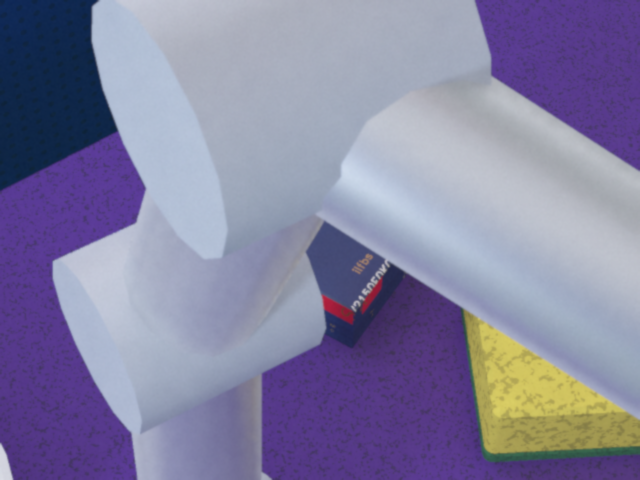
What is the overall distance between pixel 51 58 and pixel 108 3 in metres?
0.695

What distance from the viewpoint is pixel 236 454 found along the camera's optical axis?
1.598ft

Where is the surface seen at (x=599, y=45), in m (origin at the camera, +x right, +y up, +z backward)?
(0.130, 0.091, -0.758)

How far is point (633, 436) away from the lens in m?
0.618

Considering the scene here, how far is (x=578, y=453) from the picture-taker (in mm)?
626

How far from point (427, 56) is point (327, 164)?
0.086ft

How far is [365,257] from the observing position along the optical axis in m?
0.648

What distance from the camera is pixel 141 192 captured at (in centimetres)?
70.0

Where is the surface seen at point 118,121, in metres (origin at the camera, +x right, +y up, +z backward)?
(-0.040, 0.023, -0.319)

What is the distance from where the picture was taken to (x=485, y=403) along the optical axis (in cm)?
61.5

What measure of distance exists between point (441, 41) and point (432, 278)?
0.044 m

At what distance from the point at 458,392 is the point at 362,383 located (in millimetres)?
38

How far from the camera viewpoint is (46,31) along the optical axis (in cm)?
95.3

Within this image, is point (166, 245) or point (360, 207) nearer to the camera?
point (360, 207)

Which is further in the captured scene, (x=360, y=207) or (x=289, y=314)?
(x=289, y=314)

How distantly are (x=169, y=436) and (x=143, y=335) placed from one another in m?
0.062

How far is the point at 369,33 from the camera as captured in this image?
285 millimetres

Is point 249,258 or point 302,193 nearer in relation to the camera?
point 302,193

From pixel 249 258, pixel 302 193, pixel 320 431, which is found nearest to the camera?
pixel 302 193

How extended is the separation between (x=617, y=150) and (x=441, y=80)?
44.3cm

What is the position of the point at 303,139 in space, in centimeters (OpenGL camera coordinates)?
(-0.3, 1.7, -28.3)

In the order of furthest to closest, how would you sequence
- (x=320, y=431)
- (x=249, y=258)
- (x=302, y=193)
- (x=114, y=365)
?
(x=320, y=431)
(x=114, y=365)
(x=249, y=258)
(x=302, y=193)

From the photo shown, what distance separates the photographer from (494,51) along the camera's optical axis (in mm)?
754
